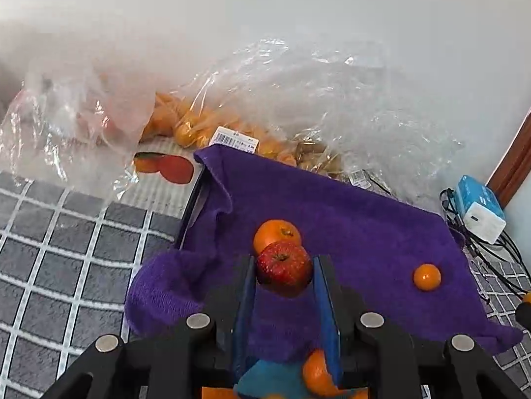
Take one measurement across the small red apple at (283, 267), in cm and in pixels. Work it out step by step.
Real size: about 2.1 cm
Edge pixels: (272, 290), (296, 243)
Apparent size = sqrt((296 - 272)^2 + (290 - 243)^2) = 53 px
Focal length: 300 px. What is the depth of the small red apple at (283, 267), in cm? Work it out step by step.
Distance = focal length * real size / apparent size = 300 * 2.1 / 53 = 11.9 cm
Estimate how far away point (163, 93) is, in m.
0.381
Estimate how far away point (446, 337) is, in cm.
26.1
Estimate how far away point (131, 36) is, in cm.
36.5
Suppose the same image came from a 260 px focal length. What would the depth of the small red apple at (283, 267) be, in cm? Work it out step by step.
Distance = focal length * real size / apparent size = 260 * 2.1 / 53 = 10.3 cm
